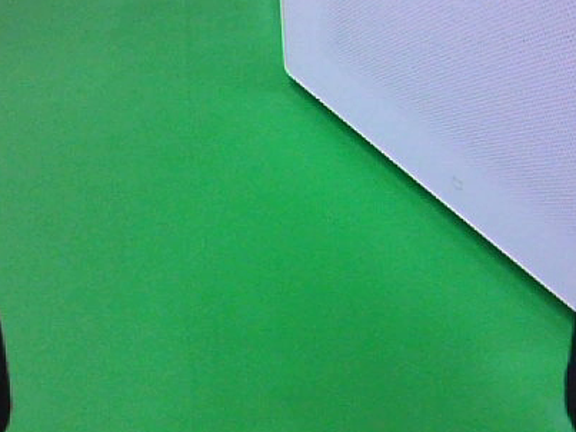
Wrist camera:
**What lateral correction lines the TCP up with the white box-shaped microwave oven? [meters]**
Centering the tool tip on the white box-shaped microwave oven calls for a sideways translation of 0.112 m to the right.

**Does pointing the jaws straight at the white box-shaped microwave oven require an upward or a downward shift in the gripper camera image?**
In the camera picture, the jaws need to travel toward the white box-shaped microwave oven by going up.

**Approach-axis distance from fingertips to the white box-shaped microwave oven, please. [meters]**
Looking down the gripper's axis, the fingertips are behind the white box-shaped microwave oven by 0.225 m.

